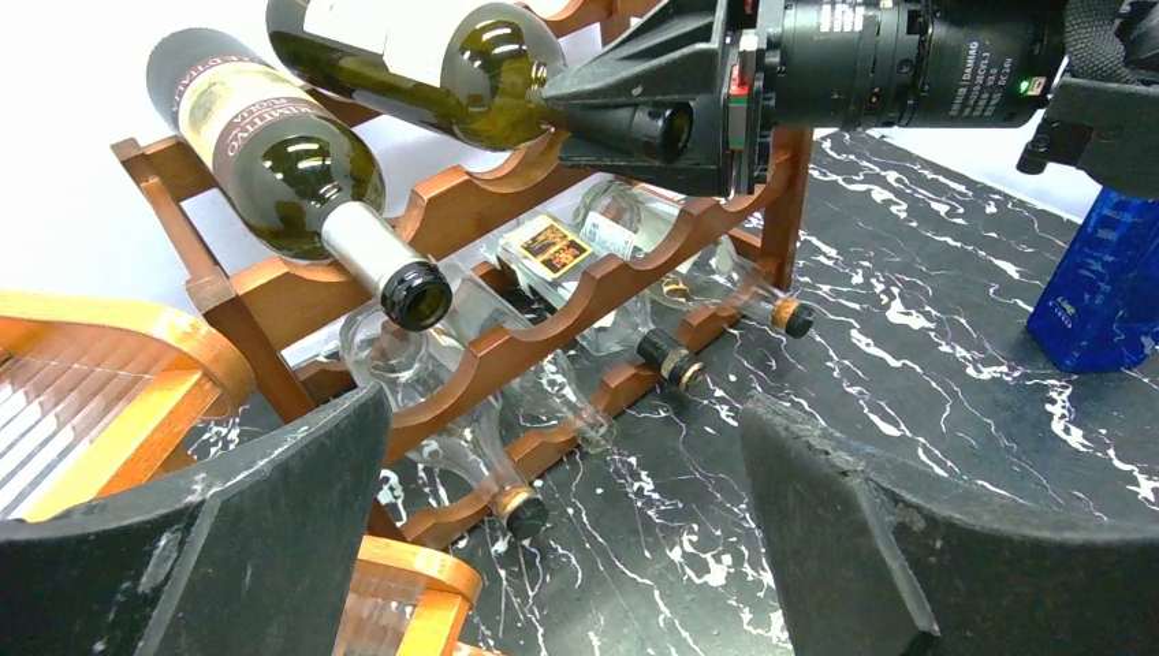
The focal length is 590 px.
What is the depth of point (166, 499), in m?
0.08
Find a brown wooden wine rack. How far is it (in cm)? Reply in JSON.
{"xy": [271, 304], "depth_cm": 25.5}
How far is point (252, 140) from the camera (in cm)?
28.2
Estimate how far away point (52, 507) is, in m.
0.14
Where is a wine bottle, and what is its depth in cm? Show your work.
Pixel: (295, 170)
Opposite edges: (251, 232), (347, 128)
Apparent size = √((347 − 251)² + (232 − 128)²) = 142 px
True size ≈ 7.1 cm
Distance = focal length × true size ÷ apparent size = 590 × 7.1 ÷ 142 = 29.5 cm
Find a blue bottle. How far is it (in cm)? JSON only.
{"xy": [1092, 324], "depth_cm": 43.6}
